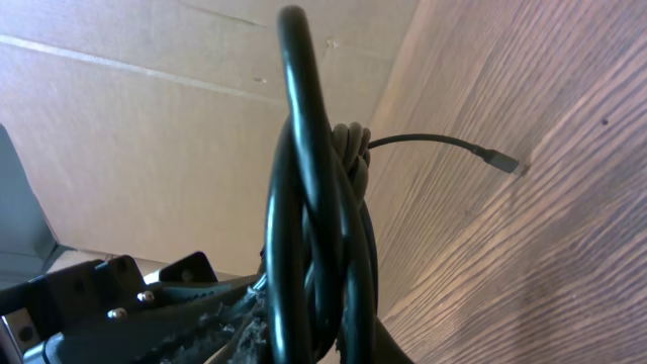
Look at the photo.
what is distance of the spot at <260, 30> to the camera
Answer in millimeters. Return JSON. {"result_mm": 557}
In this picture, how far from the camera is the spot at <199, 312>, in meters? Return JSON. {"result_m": 0.133}
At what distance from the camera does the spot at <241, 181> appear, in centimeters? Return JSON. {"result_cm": 79.6}
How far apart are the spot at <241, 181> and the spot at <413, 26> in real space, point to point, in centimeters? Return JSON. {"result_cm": 50.4}
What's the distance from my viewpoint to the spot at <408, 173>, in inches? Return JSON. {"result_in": 17.5}
